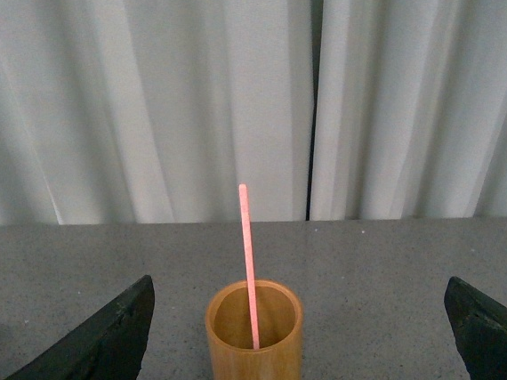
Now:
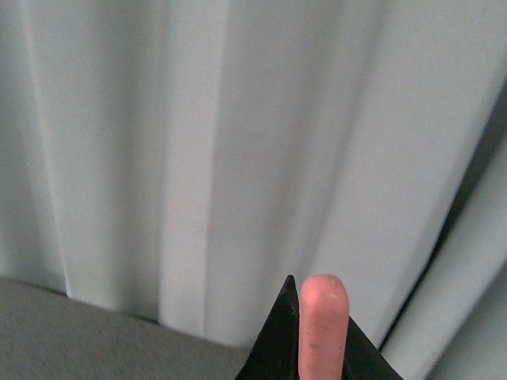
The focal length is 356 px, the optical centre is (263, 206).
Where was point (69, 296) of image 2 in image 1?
[61, 224]
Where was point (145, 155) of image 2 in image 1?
[90, 76]
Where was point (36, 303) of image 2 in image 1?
[37, 233]
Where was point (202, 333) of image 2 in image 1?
[172, 216]
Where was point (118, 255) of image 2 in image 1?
[91, 168]
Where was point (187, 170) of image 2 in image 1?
[122, 74]
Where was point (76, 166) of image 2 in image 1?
[42, 96]
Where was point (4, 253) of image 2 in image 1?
[0, 202]
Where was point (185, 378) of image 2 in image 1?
[166, 243]
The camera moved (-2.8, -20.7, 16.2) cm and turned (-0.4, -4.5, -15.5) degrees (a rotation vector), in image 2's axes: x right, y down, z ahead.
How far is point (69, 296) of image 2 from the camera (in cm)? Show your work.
Same point in image 1: (61, 224)
Lens distortion: small
Corrected for the turn = (61, 224) rotated by (0.4, 4.5, 15.5) degrees = (99, 172)
Parallax in y = 172 − 296 = -124 px
Pixels from centre = 172 − 206 = -34 px
Depth = (focal length × move down − pixels from centre × move ahead) ÷ parallax = (356 × (-20.7) − (-34) × 16.2) ÷ (-124) = (-7369.2 − (-550.8)) ÷ (-124) = -6818.4 ÷ (-124) = 55.0 cm
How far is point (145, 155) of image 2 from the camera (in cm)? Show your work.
Same point in image 1: (90, 76)
Lens distortion: small
Corrected for the turn = (90, 76) rotated by (0.4, 4.5, 15.5) degrees = (162, 40)
Parallax in y = 40 − 155 = -115 px
Pixels from centre = 40 − 206 = -166 px
Depth = (focal length × move down − pixels from centre × move ahead) ÷ parallax = (356 × (-20.7) − (-166) × 16.2) ÷ (-115) = (-7369.2 − (-2689.2)) ÷ (-115) = -4680 ÷ (-115) = 40.7 cm
